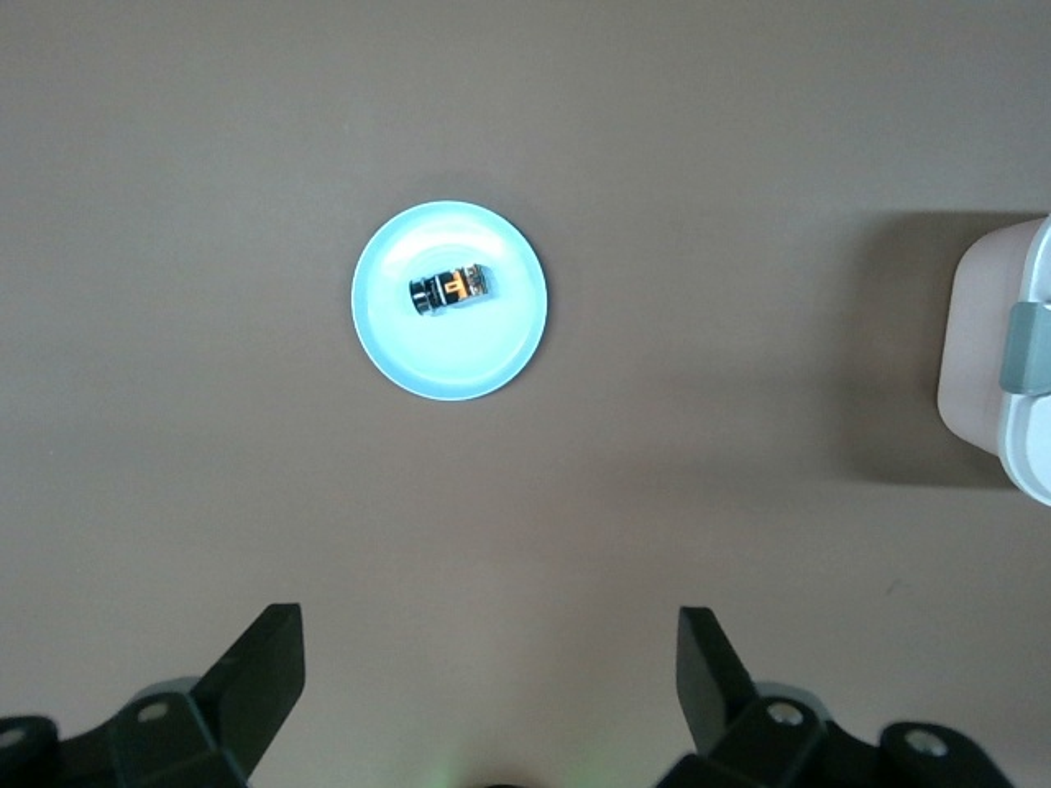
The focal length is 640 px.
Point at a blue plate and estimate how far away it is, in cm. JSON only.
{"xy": [462, 352], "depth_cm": 61.8}
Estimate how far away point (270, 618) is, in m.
0.141
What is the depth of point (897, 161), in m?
0.567
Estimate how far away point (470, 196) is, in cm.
59.6
